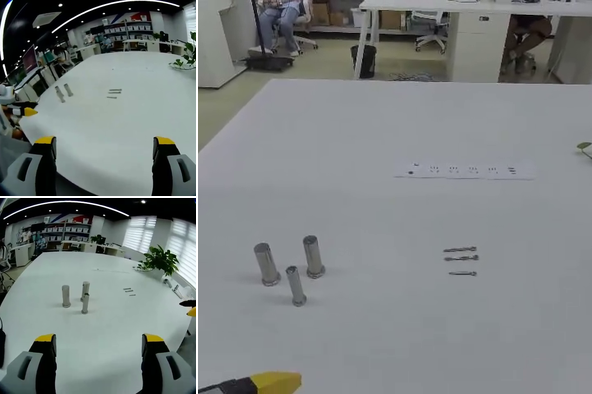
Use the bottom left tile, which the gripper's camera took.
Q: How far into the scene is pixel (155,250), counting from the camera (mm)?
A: 660 millimetres
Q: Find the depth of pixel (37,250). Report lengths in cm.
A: 257.7 centimetres
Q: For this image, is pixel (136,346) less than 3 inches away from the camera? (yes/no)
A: no
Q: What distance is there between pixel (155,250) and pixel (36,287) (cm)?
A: 101.9 centimetres
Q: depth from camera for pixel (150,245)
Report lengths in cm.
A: 225.6 centimetres
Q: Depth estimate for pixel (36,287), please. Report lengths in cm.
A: 27.9 centimetres
